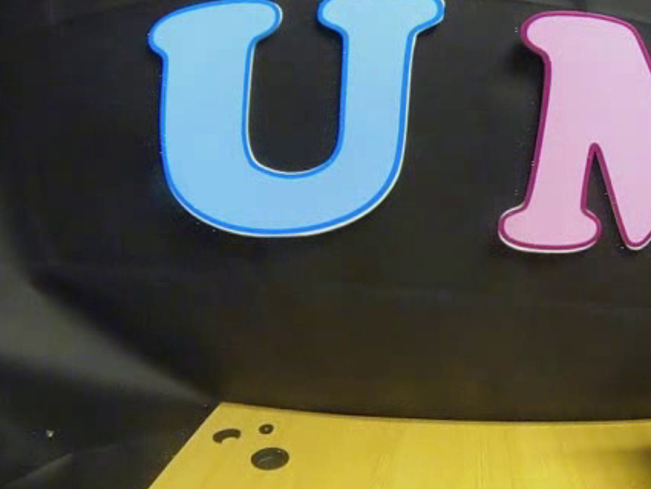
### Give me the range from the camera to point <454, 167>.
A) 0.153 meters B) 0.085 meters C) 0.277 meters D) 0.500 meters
D

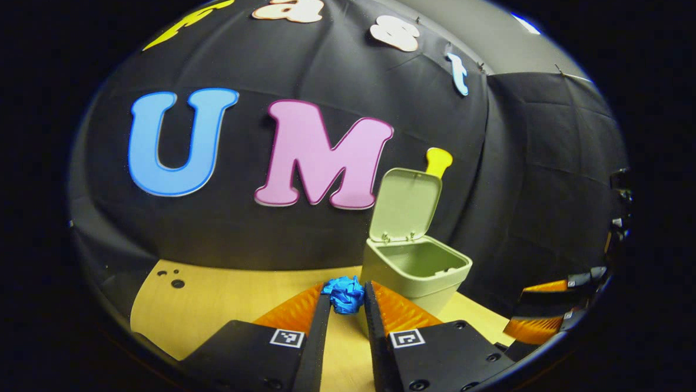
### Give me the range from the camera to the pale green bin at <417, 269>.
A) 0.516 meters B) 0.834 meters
A

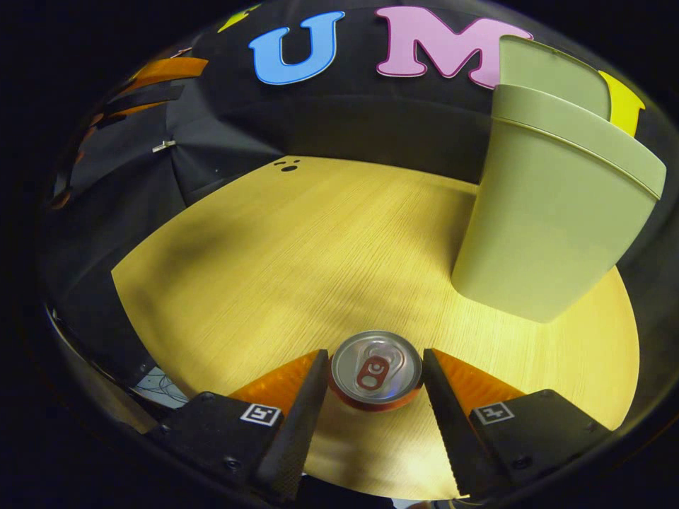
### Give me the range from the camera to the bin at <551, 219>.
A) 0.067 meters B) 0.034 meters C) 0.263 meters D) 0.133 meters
D

